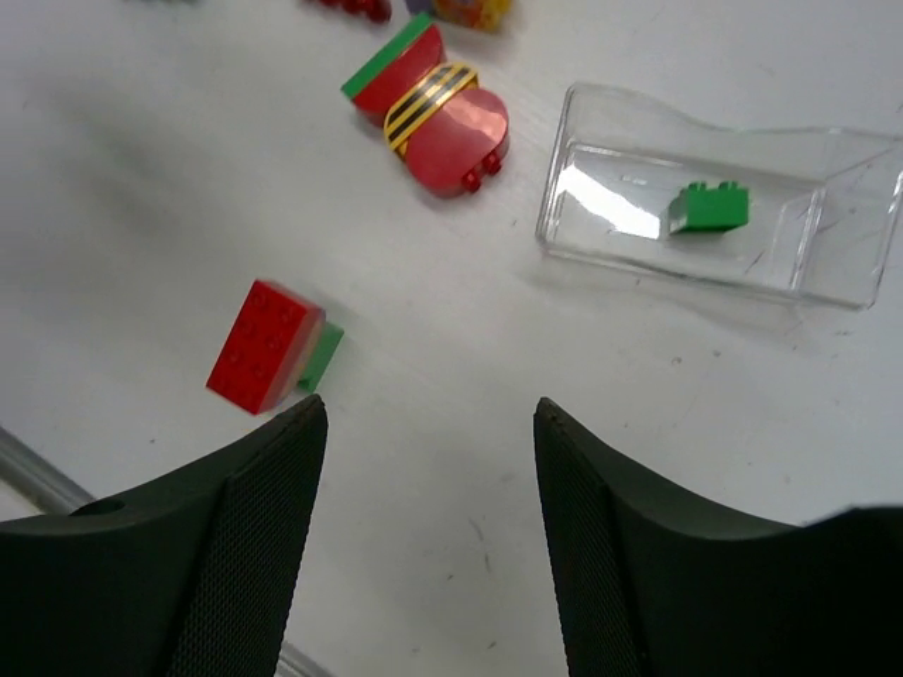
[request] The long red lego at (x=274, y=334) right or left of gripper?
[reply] Left
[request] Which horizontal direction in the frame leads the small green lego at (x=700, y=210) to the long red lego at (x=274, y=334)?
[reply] Left
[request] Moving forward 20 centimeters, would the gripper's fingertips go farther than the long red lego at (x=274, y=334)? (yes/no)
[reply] Yes
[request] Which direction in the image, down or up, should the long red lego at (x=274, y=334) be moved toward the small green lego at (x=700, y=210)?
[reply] Up
